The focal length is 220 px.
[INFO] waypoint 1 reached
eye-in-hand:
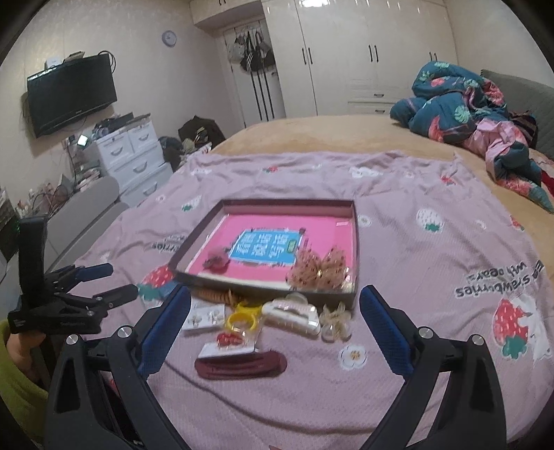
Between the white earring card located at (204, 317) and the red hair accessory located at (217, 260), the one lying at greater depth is the red hair accessory.
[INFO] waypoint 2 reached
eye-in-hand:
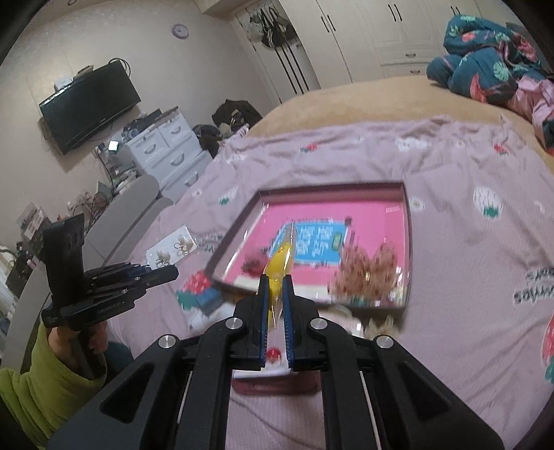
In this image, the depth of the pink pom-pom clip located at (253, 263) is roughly 0.33 m.
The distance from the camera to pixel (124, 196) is 1.05 m.
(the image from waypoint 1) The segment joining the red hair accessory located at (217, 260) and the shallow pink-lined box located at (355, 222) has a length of 0.25 m.
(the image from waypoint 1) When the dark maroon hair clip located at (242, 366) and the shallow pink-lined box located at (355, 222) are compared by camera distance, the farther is the shallow pink-lined box.
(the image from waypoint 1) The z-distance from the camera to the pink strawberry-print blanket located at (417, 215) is 0.37 m.
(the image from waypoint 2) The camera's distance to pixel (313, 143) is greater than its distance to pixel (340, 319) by 0.39 m.
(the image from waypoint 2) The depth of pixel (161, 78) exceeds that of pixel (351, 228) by 1.17 m.
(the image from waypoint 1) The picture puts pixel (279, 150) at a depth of 0.90 m.
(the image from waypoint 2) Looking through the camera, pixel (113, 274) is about 0.20 m away.
